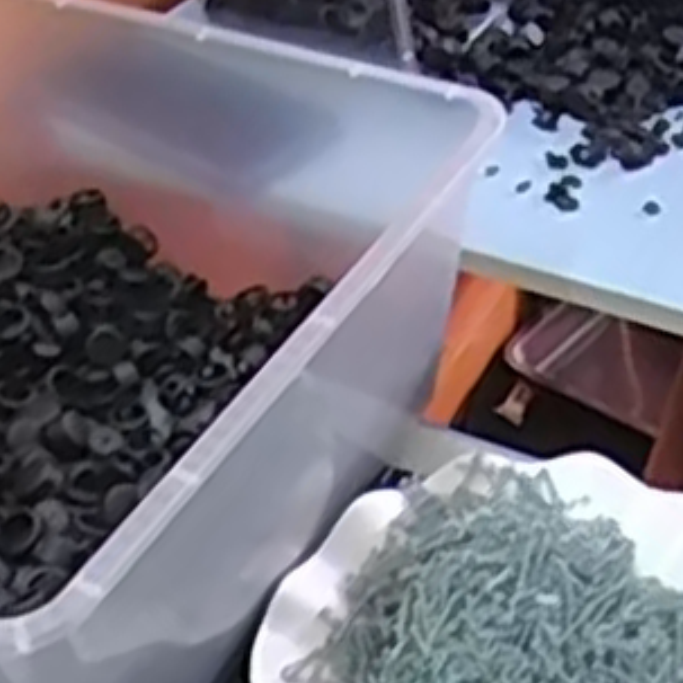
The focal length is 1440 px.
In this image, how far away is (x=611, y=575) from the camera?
0.51 metres

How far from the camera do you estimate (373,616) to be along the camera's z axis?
0.53 meters

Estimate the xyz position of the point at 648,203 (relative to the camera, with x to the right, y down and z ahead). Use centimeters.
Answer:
(14.2, -6.3, 65.5)

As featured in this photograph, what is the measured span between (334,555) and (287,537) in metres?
0.02

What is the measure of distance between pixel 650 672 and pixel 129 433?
9.75 inches

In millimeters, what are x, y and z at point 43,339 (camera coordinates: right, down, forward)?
(-130, -2, 651)

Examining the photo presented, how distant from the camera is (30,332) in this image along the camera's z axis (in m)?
0.65

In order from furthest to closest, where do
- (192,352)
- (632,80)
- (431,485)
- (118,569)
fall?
(632,80) > (192,352) > (431,485) > (118,569)

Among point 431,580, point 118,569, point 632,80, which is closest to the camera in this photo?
point 118,569

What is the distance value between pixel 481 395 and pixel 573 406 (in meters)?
0.10

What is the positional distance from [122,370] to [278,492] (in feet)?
0.43

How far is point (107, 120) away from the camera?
0.72 meters

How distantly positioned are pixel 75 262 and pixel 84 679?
0.29 m

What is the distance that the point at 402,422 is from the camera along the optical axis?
0.63 metres

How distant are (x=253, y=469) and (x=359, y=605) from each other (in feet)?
0.20

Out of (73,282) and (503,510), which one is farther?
(73,282)

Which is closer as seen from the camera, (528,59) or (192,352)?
(192,352)

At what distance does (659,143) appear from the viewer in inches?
27.58

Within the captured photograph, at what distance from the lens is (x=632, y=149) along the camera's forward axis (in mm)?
695

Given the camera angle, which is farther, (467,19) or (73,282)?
(467,19)

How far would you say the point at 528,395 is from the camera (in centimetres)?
160.8

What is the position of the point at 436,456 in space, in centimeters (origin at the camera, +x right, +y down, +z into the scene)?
(4.1, 4.9, 62.8)

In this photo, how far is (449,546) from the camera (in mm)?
531
